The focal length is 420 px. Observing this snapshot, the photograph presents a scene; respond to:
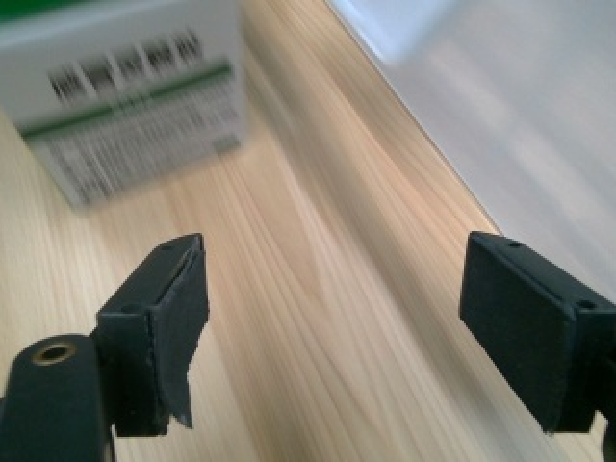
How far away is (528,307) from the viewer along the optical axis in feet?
0.251

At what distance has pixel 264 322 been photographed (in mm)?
148

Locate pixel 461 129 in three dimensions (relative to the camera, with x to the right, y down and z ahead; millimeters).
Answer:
(74, -49, 203)

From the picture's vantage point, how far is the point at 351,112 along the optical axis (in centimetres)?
20.3

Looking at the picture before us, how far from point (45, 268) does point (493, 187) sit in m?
0.185

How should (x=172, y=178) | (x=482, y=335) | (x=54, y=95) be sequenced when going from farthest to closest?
(x=172, y=178) > (x=54, y=95) > (x=482, y=335)

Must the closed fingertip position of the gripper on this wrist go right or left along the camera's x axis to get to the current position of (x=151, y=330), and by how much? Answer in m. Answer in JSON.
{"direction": "left", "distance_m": 0.030}

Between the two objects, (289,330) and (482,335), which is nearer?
(482,335)

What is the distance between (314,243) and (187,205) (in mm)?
54

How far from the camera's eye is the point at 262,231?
0.546 feet

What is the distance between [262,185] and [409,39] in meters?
0.129

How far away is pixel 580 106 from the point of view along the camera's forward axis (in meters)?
0.218

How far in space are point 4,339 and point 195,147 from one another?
0.098m

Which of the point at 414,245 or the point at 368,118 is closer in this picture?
the point at 414,245

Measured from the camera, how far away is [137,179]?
0.562ft

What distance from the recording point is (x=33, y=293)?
14.6cm

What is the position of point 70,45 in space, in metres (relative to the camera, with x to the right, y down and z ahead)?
(-0.070, -0.055, 0.121)

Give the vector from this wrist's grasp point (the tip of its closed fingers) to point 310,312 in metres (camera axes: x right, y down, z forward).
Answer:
(-0.006, 0.023, 0.039)

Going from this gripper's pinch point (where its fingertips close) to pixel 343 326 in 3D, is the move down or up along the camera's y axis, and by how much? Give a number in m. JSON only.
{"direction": "down", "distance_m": 0.028}

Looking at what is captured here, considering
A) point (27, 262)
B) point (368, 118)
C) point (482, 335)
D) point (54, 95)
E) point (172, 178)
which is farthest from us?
point (368, 118)

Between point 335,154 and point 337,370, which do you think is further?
point 335,154

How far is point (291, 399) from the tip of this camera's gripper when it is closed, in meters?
0.055

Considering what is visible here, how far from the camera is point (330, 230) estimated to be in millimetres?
169

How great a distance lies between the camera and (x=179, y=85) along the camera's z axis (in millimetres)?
150

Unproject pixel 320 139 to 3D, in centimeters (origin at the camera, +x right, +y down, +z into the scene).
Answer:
(0.6, -4.2, 19.3)

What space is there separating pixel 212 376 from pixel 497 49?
8.93 inches

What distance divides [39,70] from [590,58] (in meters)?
0.271
